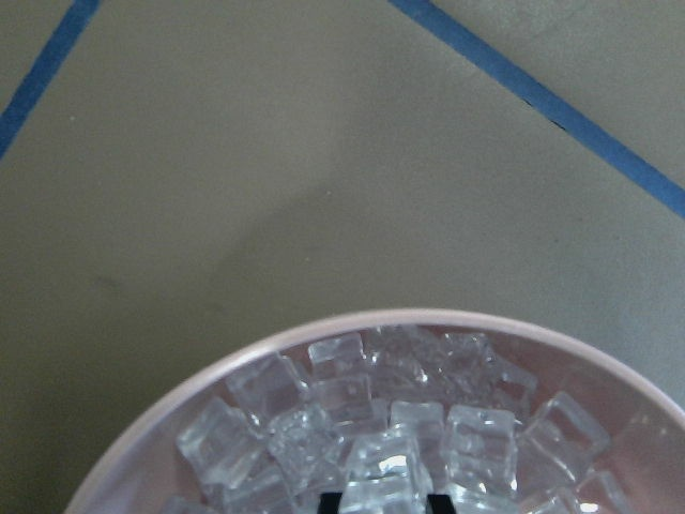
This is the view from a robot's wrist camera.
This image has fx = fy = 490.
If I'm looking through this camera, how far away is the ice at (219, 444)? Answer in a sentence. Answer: The z-distance from the camera to the ice at (219, 444) is 0.175 meters.
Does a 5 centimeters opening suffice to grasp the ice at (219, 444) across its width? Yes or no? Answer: Yes
